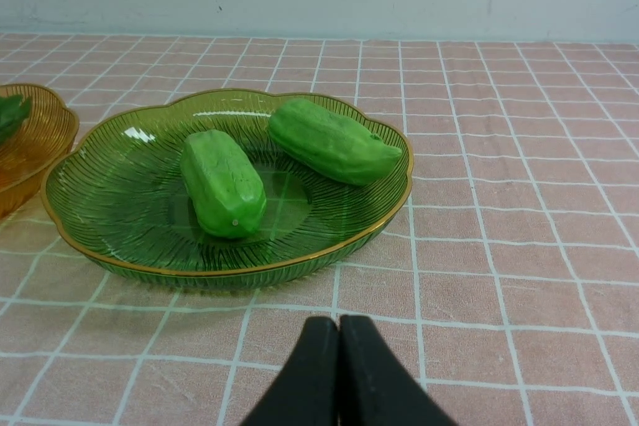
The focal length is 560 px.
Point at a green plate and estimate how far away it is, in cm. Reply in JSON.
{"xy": [115, 199], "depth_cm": 40.8}
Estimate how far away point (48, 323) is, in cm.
32.2
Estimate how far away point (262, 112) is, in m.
0.480
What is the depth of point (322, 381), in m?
0.088
